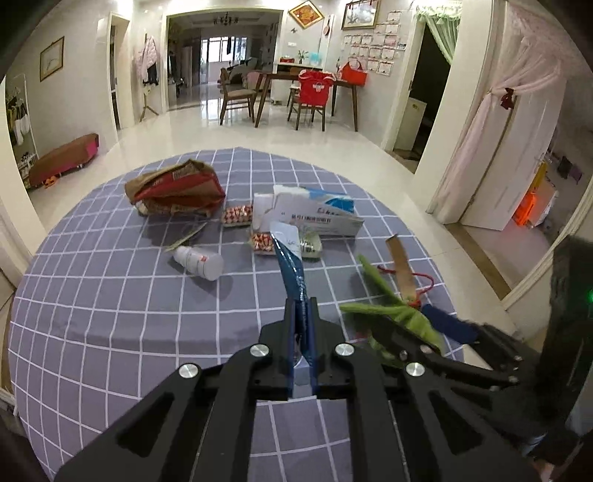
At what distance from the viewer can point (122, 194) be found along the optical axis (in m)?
0.261

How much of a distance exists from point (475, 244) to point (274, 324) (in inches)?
81.53

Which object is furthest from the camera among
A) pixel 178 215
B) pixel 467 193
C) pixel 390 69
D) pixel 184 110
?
pixel 184 110

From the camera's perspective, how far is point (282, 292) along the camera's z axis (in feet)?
0.640

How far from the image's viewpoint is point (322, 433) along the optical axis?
0.121 metres

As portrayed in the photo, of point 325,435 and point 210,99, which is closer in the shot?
point 325,435

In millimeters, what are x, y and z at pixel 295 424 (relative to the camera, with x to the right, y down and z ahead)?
(-2, 123, 125)

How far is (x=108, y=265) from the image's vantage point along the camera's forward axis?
0.592ft

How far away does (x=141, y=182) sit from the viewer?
19.3cm

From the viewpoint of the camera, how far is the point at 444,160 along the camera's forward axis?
53.51 inches

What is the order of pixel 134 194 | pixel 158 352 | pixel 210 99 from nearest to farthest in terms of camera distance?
pixel 158 352
pixel 134 194
pixel 210 99

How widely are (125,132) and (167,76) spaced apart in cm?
157.5

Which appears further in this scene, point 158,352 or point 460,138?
point 460,138

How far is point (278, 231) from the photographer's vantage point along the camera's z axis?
0.475ft

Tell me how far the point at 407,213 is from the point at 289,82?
331.2 centimetres

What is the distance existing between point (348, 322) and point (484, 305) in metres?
1.504

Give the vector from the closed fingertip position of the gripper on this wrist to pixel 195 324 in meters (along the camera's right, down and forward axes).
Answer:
(-0.083, 0.026, 0.031)

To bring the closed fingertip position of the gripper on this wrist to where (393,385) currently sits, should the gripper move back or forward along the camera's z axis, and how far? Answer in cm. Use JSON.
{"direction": "back", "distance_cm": 6.7}

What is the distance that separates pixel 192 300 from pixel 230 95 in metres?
3.021

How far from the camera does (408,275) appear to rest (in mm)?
212

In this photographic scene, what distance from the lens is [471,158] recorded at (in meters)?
1.178

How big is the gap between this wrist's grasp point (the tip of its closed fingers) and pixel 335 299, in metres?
0.075

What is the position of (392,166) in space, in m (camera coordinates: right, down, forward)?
(1.022, -0.898, 2.244)

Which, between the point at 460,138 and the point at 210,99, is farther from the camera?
the point at 210,99

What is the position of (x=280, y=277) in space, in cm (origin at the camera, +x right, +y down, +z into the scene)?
(-1.7, 2.6, 20.6)

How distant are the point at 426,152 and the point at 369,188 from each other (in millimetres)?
592

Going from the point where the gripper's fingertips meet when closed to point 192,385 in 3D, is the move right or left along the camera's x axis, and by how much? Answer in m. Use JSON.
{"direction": "left", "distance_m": 0.035}
